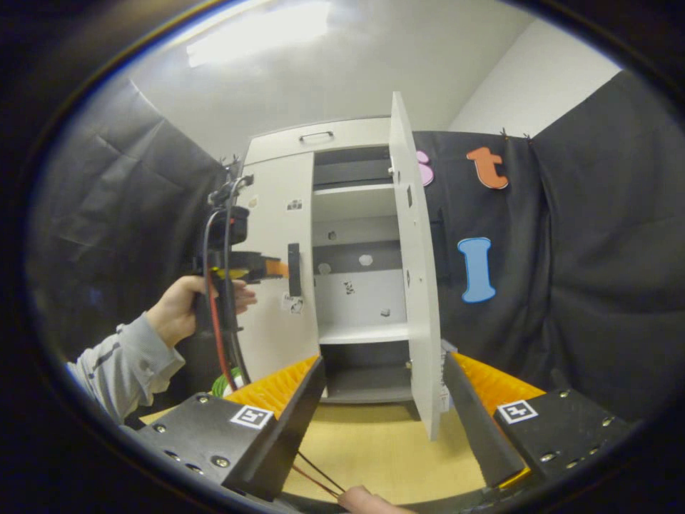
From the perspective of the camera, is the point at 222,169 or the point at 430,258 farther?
the point at 222,169

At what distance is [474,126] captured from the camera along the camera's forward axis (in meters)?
0.691

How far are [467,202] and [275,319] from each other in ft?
1.220

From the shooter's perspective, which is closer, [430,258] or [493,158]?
[430,258]

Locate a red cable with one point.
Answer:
(217, 334)

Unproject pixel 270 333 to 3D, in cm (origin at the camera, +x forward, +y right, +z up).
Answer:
(22.8, -8.2, -9.2)

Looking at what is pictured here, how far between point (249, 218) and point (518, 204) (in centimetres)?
44.3

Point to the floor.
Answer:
(379,450)

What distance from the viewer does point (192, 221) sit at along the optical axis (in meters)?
0.416

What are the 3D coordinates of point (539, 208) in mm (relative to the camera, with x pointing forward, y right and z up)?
(301, 363, 111)

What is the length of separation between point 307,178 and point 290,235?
7.8 cm

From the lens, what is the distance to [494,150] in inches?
13.91

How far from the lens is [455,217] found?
1.175 feet

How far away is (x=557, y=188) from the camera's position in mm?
261

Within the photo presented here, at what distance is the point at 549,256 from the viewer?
287 millimetres

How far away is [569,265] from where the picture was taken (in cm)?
24.7

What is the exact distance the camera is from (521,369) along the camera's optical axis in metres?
0.298

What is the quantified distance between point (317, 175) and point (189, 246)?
0.327 meters
